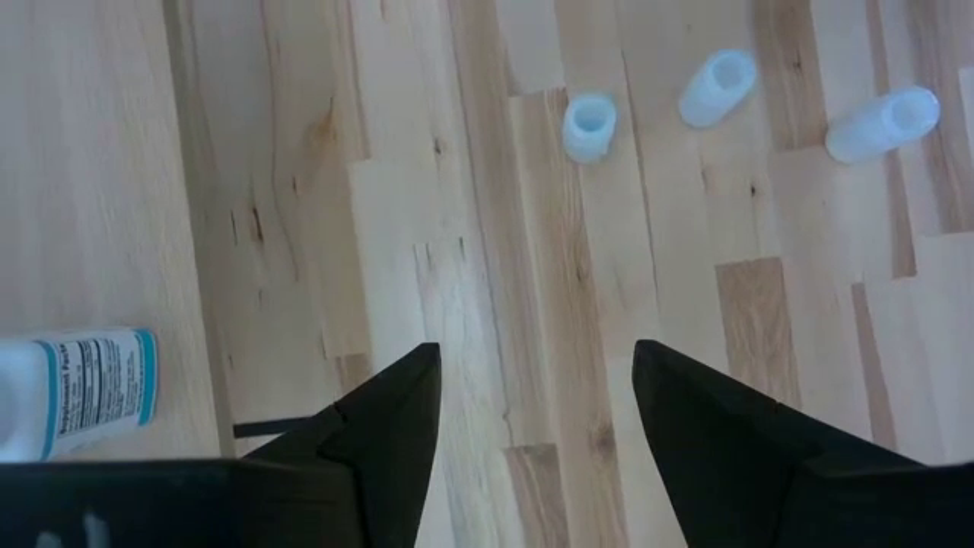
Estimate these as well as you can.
The forward distance from the fingertips along the gripper's pointing direction to the white bottle at pixel x=79, y=378 is 0.080 m.
In the wrist camera image, pointing straight at the white bottle at pixel x=79, y=378 requires the gripper to move down.
The lateral offset of the white bottle at pixel x=79, y=378 from the gripper fingertips is 0.182 m left.
